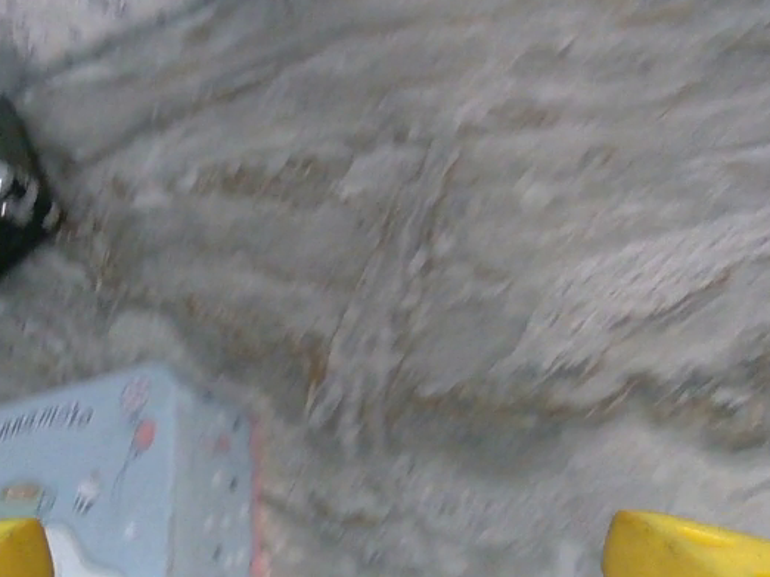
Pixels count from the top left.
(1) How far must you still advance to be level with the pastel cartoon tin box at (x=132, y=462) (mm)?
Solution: Approx. 120 mm.
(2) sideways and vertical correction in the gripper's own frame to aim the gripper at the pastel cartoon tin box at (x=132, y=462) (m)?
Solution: 0.079 m left, 0.079 m down.
